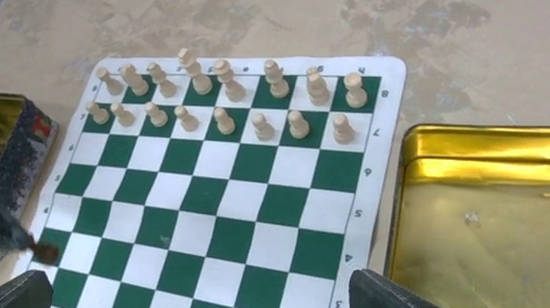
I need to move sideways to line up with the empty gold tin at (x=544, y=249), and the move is 23.0 centimeters right.
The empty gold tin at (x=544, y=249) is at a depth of 34.0 centimeters.
